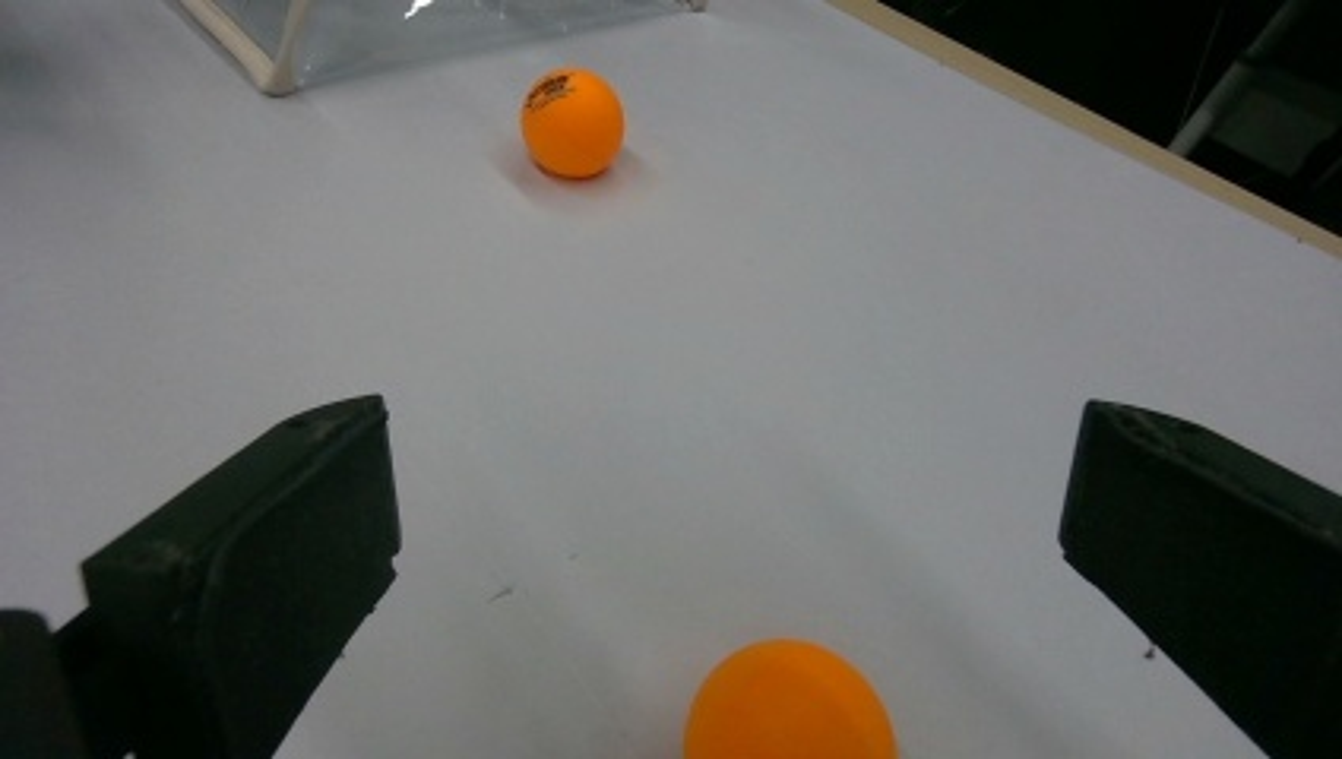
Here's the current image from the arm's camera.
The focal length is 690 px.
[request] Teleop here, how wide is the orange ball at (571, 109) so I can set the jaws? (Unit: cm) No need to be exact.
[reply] 4
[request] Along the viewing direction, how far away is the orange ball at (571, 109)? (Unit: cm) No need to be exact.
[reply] 25
